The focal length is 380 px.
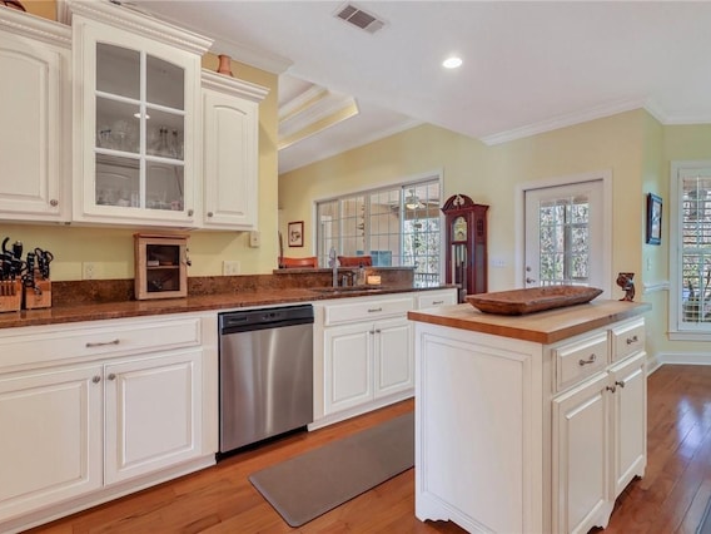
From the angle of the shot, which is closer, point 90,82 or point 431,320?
point 431,320

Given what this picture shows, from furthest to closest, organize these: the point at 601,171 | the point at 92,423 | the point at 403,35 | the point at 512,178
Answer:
1. the point at 512,178
2. the point at 601,171
3. the point at 403,35
4. the point at 92,423

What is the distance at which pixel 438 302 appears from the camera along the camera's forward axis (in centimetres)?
315

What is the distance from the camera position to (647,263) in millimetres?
3543

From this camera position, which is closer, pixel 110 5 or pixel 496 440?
pixel 496 440

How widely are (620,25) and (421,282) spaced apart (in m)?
3.57

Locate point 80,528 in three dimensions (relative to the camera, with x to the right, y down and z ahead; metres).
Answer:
(-1.19, 1.13, 1.70)

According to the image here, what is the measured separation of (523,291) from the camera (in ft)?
5.95

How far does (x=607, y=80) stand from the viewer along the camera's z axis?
9.92 feet

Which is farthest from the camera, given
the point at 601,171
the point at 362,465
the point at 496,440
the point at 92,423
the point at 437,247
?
the point at 437,247

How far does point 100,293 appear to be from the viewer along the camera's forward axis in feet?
7.31

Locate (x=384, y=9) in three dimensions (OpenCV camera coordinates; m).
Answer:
(0.18, -1.52, 2.23)

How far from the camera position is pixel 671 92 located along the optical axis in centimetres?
329

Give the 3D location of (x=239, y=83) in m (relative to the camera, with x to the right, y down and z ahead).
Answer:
(-0.73, -1.17, 2.45)

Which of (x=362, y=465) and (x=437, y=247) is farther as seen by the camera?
(x=437, y=247)

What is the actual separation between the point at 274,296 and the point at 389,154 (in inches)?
149

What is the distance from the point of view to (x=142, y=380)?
1.85m

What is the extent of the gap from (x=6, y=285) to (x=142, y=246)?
2.01ft

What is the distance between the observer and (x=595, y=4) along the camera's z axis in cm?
212

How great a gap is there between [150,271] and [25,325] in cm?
78

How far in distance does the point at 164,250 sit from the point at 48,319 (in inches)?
32.5

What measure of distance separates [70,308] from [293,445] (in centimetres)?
141

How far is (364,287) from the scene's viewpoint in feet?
10.4
